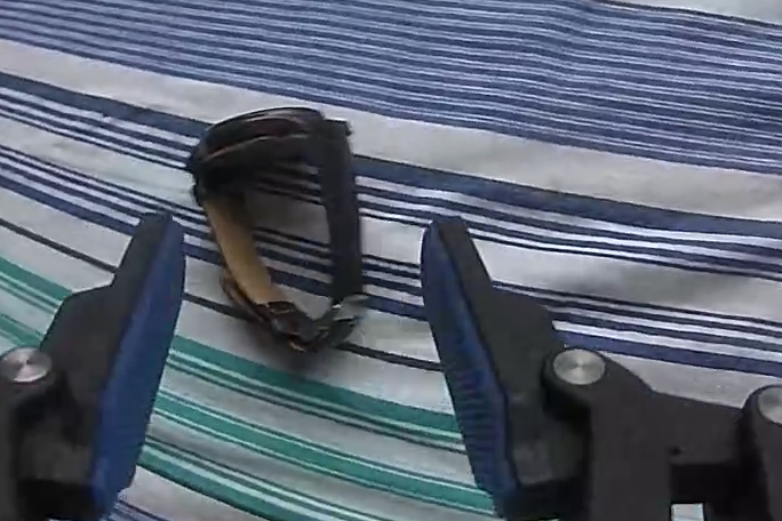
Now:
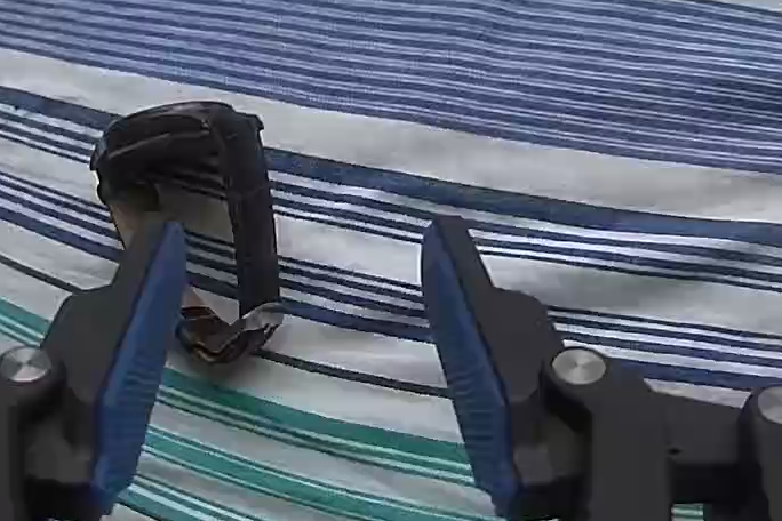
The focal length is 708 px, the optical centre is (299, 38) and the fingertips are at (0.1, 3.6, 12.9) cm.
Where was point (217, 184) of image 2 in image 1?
[308, 189]
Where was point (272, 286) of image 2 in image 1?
[358, 282]
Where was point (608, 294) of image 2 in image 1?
[663, 288]
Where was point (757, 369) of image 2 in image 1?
out of view
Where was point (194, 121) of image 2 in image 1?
[288, 128]
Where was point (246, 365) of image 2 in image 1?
[329, 356]
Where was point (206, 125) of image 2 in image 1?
[302, 131]
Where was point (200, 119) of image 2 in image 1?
[295, 125]
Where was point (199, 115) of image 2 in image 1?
[293, 122]
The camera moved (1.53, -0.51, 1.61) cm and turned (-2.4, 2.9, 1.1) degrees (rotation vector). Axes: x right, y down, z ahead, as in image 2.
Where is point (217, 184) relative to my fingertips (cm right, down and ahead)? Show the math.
Match in image 1: (308, 189)
Lens distortion: small
With the camera's turn undone = (308, 189) rotated by (2.4, -2.9, -1.1) degrees = (275, 158)
Disparity in x = 275 - 217 = 58 px
Pixels from centre = 275 - 299 = -24 px
Depth = (focal length * move right - pixels from centre * move ahead) / disparity = (708 * 1.53 - (-24) * 1.61) / 58 = (1083.24 - (-38.64)) / 58 = 1121.88 / 58 = 19.3 cm
Right of the camera = (x - centre x) * depth / focal length = (217 - 299) * 19.3 / 708 = -2.2 cm
Down from the camera = (y - centre y) * depth / focal length = (184 - 38) * 19.3 / 708 = 4.0 cm
From the fingertips = (right, down, depth) - fingertips = (-2.2, 4.0, 19.3) - (0.1, 3.6, 12.9) = (-2.3, 0.4, 6.4) cm
Between the fingers? no
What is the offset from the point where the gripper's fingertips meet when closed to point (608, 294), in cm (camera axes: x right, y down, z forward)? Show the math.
Match in image 1: (663, 288)
Lens distortion: too large to triangulate
Depth by eye ≈ 16.1 cm
Right of the camera ≈ 7.9 cm
Down from the camera ≈ 6.6 cm
From the fingertips = (right, down, depth) - fingertips = (7.9, 6.6, 16.1) - (0.1, 3.6, 12.9) = (7.8, 3.0, 3.2) cm
Between the fingers? no
